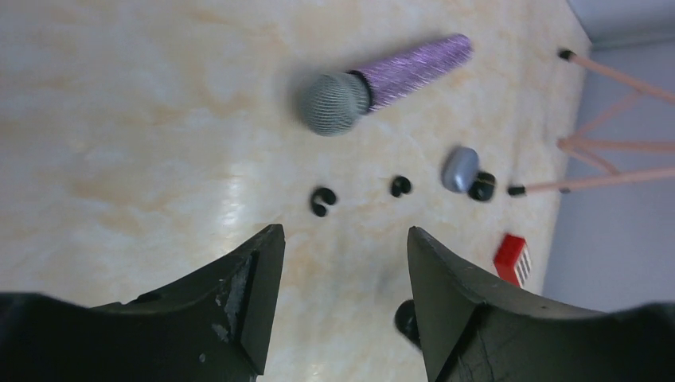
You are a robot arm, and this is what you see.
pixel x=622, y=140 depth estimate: 0.780 metres
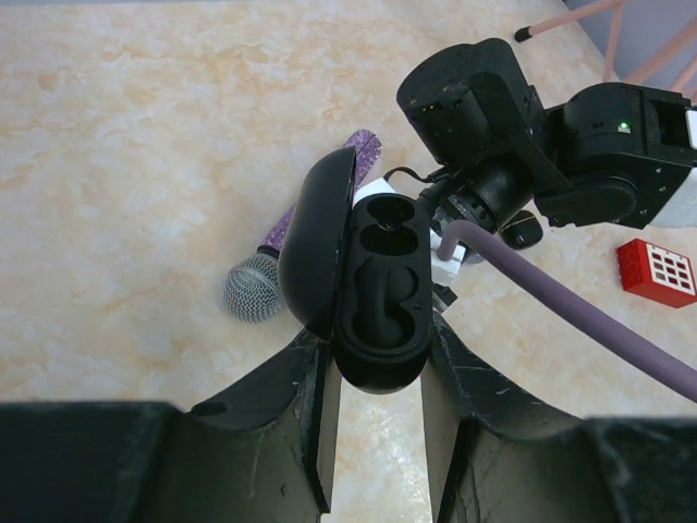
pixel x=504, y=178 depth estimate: 0.304 metres
